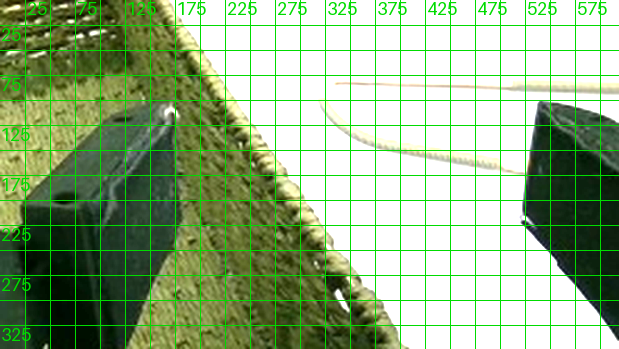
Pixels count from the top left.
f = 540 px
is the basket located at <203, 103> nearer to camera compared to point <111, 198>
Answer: No
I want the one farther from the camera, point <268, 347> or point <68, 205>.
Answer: Point <268, 347>
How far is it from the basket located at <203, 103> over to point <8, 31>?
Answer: Around 22.3 cm
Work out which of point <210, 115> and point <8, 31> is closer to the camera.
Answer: Point <210, 115>
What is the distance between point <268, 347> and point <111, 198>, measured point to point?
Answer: Around 18.3 cm
